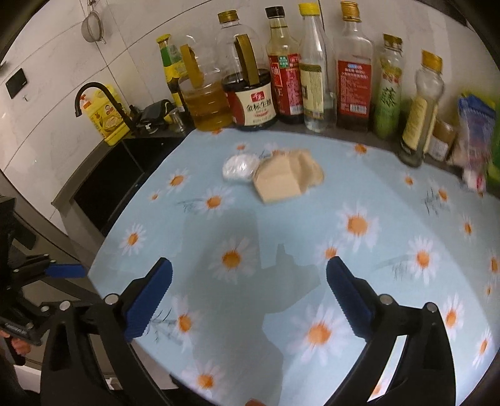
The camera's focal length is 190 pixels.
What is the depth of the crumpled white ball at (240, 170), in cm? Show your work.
Physical size ~ 4.0 cm
Opposite edges: (239, 181), (243, 153)
Size in pixels = sqrt((243 - 239)**2 + (181 - 153)**2) = 28 px
Distance = focal length * physical size / size in pixels = 190 * 4.0 / 28 = 27.1 cm
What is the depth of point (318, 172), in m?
0.226
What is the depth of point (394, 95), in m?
0.208
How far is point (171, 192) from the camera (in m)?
0.325
